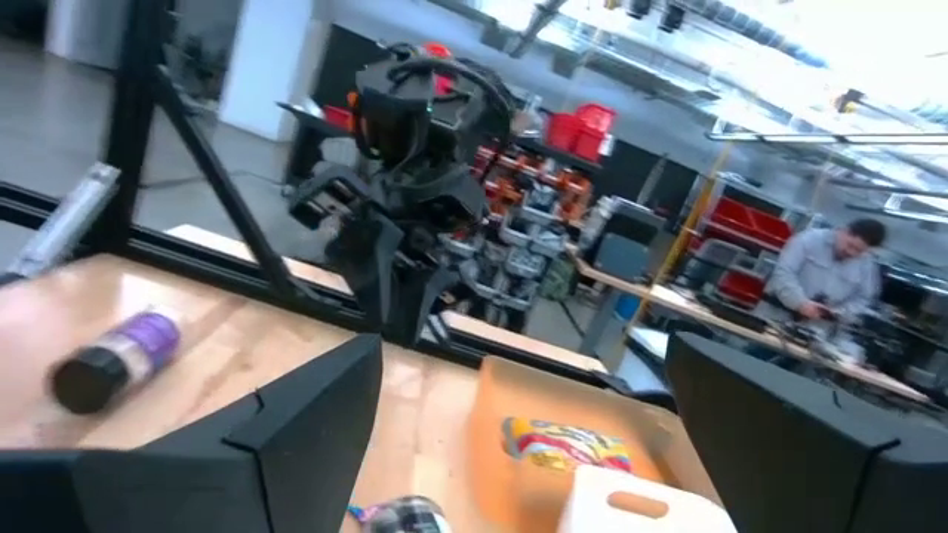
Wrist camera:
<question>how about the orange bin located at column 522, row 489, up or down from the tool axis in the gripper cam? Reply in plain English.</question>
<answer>Camera frame says down.</answer>
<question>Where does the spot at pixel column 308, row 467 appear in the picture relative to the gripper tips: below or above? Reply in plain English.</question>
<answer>In the picture, the spot at pixel column 308, row 467 is below the gripper tips.</answer>
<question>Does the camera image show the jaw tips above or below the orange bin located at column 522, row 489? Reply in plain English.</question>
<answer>In the camera image, the jaw tips are above the orange bin located at column 522, row 489.</answer>
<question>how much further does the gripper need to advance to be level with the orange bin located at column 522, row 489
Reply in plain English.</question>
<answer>20.3 cm from the fingertips.</answer>
